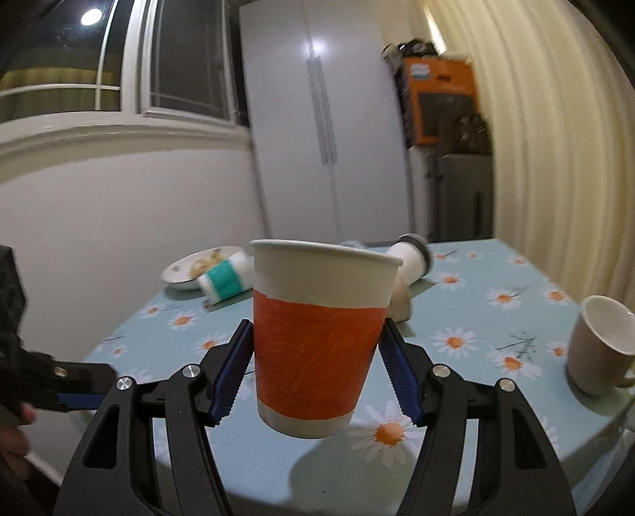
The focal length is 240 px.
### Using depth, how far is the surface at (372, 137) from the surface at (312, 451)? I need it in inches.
about 64.0 inches

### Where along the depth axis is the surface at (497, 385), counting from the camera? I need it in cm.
about 6.1 centimetres

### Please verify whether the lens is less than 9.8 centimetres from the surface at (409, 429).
no

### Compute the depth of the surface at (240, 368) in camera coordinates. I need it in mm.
about 91 millimetres

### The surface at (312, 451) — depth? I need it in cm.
about 15.1 centimetres

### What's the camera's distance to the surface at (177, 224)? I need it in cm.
about 88.5 centimetres

